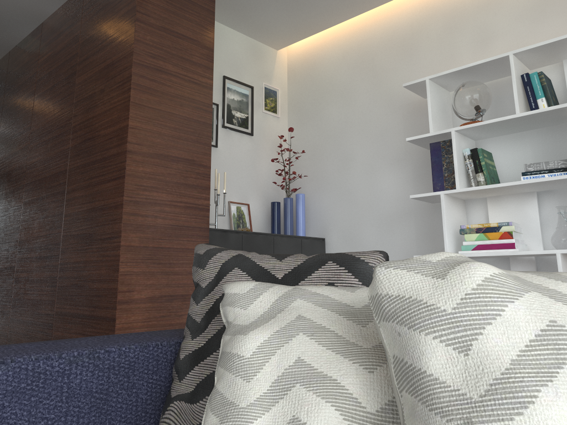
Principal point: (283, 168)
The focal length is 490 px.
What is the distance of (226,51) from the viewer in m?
3.79

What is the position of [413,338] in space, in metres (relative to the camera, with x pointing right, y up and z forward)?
(0.14, -0.18, 0.53)

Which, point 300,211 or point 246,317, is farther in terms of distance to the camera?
point 300,211

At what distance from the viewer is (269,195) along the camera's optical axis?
153 inches

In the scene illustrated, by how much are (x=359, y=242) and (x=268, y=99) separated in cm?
140

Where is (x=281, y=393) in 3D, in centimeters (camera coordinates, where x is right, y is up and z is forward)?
(0, -28, 61)

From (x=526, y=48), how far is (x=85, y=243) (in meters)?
2.61

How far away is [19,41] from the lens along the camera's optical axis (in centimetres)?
406

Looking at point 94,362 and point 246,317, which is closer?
point 246,317

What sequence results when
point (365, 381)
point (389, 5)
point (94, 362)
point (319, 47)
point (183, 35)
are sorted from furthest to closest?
point (319, 47), point (389, 5), point (183, 35), point (94, 362), point (365, 381)

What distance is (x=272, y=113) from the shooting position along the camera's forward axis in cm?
407

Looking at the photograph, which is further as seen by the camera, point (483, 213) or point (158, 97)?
point (483, 213)

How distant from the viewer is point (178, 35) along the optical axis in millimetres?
2905

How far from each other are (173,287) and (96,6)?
5.99 ft

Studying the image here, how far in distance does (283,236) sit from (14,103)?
7.92 ft

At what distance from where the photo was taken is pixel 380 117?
11.6ft

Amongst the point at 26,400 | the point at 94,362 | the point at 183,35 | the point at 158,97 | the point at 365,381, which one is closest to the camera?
the point at 365,381

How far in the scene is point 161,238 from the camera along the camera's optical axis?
261 cm

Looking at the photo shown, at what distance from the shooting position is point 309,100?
406cm

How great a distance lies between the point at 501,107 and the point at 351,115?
1.11 meters

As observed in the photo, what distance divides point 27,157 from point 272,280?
3.17 metres

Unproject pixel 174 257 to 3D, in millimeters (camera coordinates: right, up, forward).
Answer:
(-591, -480, 2645)

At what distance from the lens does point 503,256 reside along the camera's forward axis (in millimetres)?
2637
